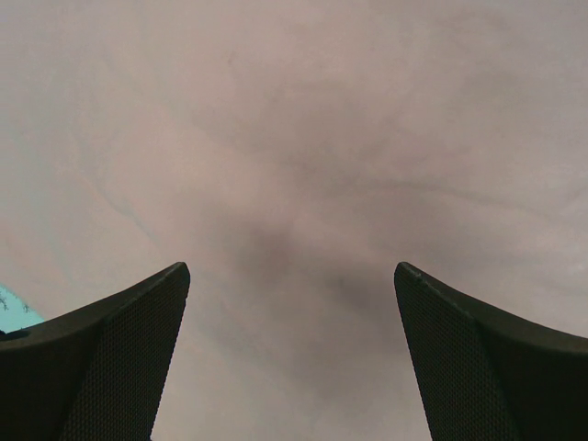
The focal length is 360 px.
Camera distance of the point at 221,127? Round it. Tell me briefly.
About 0.20 meters from the camera.

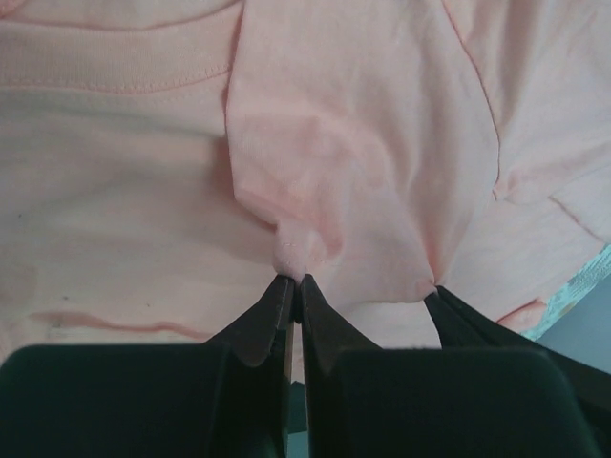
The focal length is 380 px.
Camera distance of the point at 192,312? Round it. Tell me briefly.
About 0.22 meters from the camera.

